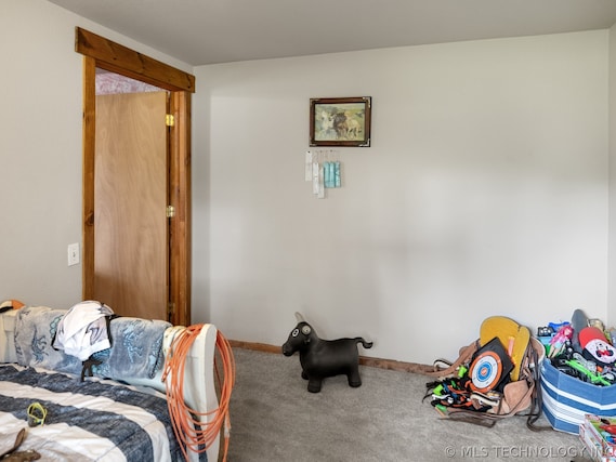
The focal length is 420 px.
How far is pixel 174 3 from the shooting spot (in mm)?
2325

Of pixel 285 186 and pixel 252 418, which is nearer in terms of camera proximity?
pixel 252 418

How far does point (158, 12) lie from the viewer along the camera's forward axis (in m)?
2.44

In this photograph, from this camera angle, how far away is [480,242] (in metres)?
2.91

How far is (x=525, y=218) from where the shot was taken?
2.81 metres

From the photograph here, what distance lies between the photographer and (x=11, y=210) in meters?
2.11

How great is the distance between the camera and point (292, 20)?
2.55 metres

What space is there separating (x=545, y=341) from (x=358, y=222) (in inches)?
56.6

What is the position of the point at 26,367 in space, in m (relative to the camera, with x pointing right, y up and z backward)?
(-1.26, -0.61, -1.91)

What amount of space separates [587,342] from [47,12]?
136 inches

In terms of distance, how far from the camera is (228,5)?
7.70 feet

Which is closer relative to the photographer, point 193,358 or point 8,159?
point 193,358

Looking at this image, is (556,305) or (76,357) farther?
(556,305)

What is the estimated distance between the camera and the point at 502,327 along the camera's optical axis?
8.98ft

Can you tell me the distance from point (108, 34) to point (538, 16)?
8.47ft

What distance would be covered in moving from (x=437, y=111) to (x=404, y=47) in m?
0.52

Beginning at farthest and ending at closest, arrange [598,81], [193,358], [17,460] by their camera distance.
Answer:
[598,81] → [193,358] → [17,460]

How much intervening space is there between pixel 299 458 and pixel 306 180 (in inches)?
76.0

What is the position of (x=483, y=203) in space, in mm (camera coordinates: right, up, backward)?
(1192, 184, -2884)

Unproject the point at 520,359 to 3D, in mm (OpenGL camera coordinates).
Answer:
(1268, -770, -2534)

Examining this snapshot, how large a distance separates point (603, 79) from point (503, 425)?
2.17 metres

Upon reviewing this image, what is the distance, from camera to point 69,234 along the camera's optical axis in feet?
7.96

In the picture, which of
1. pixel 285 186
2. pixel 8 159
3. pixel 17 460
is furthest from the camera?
pixel 285 186
